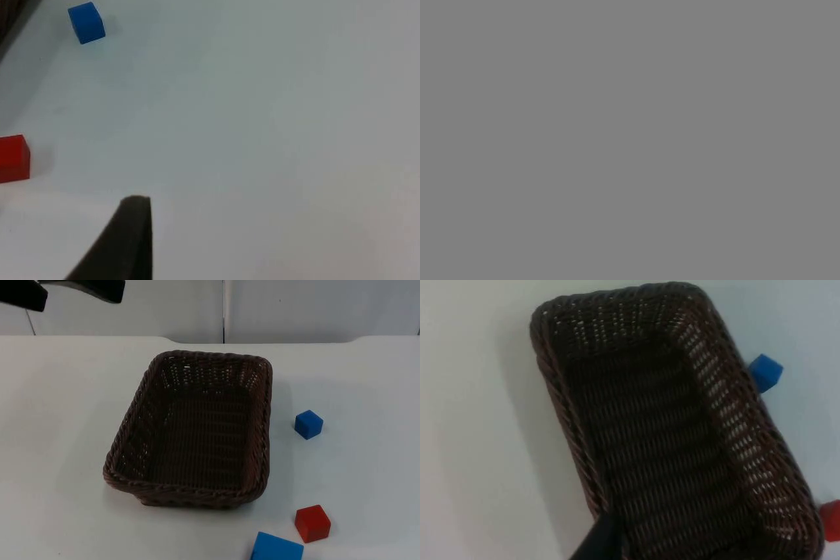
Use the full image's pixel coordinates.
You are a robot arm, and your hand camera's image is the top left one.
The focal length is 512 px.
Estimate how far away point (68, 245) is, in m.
0.40
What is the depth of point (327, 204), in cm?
42.0
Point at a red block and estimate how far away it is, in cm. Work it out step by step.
Position in the image: (8, 157)
Edges: (4, 137), (11, 181)
Span in pixels = sqrt((11 - 4)^2 + (181 - 137)^2) = 45 px
True span: about 3.8 cm
Depth = focal length * true span / span in pixels = 512 * 3.8 / 45 = 43.2 cm
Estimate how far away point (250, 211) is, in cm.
41.7
